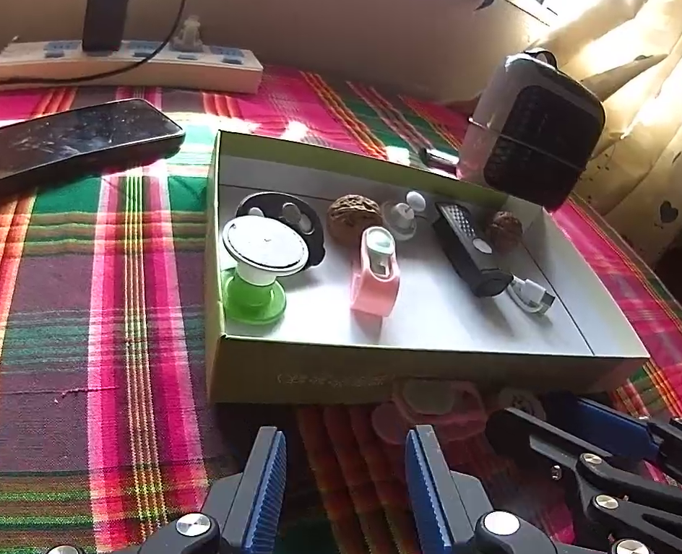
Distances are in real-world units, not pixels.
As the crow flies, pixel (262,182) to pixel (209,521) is twenty centimetres.
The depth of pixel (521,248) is thirty-two centimetres.
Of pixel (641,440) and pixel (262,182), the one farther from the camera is pixel (262,182).
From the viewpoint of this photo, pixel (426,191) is twenty-eight centimetres away.
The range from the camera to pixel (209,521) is seven centimetres.
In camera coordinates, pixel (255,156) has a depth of twenty-four centimetres.
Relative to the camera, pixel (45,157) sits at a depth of twenty centimetres.
